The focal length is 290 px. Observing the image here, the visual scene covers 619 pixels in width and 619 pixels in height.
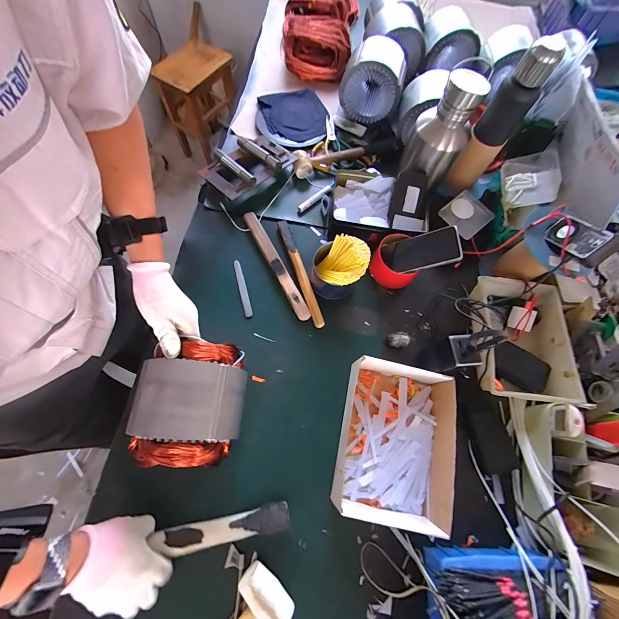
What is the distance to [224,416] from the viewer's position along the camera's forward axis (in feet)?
1.314

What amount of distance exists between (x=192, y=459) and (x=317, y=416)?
0.222m

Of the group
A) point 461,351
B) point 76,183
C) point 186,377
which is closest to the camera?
point 76,183

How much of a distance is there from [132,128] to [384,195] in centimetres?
50.4

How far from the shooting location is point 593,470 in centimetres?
45.8

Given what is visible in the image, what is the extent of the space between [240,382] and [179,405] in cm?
9.4

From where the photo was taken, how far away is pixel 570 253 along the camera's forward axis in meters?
0.517

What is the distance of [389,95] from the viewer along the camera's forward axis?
2.318 feet

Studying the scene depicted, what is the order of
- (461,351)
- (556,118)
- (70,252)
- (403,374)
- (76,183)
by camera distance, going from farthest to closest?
(556,118) → (403,374) → (461,351) → (70,252) → (76,183)

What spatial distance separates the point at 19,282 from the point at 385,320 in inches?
22.30

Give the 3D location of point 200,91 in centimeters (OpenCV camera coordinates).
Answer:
(-61.3, -122.7, 161.4)

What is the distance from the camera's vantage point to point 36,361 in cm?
35.0

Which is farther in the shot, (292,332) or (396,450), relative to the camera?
(292,332)

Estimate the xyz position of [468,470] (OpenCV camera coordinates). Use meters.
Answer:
(0.297, 0.301, 0.535)

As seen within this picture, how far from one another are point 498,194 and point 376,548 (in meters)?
0.779

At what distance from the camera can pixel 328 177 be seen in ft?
2.396

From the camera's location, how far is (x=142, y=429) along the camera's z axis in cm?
37.1

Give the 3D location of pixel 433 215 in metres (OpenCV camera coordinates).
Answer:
(0.296, -0.224, 0.682)

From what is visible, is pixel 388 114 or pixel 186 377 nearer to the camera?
pixel 186 377

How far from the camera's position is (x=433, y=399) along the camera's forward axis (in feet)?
1.813

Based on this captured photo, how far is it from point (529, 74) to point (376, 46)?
399mm

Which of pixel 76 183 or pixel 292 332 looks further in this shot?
pixel 292 332

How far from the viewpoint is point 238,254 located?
633 mm
